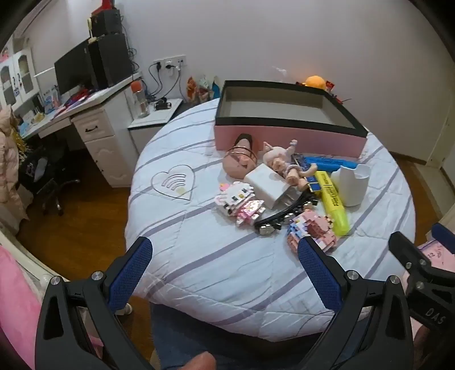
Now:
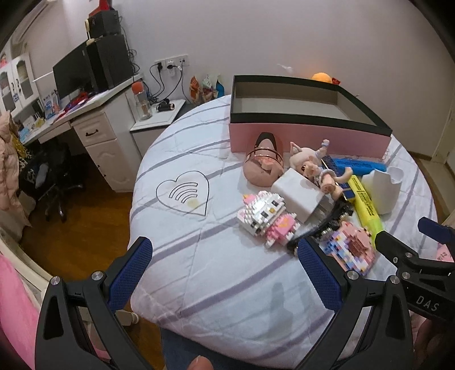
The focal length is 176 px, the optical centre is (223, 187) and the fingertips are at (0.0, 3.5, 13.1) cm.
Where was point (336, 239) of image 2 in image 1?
[296, 221]
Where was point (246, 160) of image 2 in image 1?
[224, 156]
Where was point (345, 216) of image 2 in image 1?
[308, 204]
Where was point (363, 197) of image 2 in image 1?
[330, 190]
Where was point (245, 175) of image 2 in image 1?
[224, 169]
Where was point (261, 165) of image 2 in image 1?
[239, 161]
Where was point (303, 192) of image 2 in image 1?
[271, 183]
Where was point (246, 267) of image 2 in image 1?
[219, 241]
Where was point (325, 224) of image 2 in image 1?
[289, 210]
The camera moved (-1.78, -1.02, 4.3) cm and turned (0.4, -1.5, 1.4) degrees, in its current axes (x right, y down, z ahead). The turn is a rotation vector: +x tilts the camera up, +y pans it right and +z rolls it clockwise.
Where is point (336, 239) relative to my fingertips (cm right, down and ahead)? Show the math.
Same point in image 1: (296, 221)
Lens distortion: too large to triangulate
Depth by eye ≈ 12.6 cm
Right of the camera ≈ 10.0 cm
Down from the camera ≈ 4.6 cm
From the fingertips = (right, down, depth) − fingertips = (10.0, 4.6, 12.6) − (0.0, 3.5, 13.1) = (10.0, 1.1, -0.5) cm
Is that point where the fingertips would close? no
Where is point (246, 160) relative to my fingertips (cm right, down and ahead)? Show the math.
Same point in image 1: (224, 156)
Lens distortion: small
Without the rotation = (224, 156) rotated by (-0.4, 1.5, -1.4) degrees = (228, 157)
Parallax in x = 228 − 246 = -18 px
Pixels from centre = 228 − 223 = 5 px
Depth = (focal length × move right − pixels from centre × move ahead) ÷ parallax = (176 × (-1.78) − 5 × 4.3) ÷ (-18) = (-313.28 − 21.5) ÷ (-18) = -334.78 ÷ (-18) = 18.6 cm
Right of the camera = (x − centre x) × depth ÷ focal length = (246 − 223) × 18.6 ÷ 176 = 2.4 cm
Down from the camera = (y − centre y) × depth ÷ focal length = (160 − 187) × 18.6 ÷ 176 = -2.9 cm
From the fingertips = (right, down, depth) − fingertips = (2.4, -2.9, 18.6) − (0.0, 3.5, 13.1) = (2.4, -6.4, 5.5) cm
Is that point where the fingertips would close? no
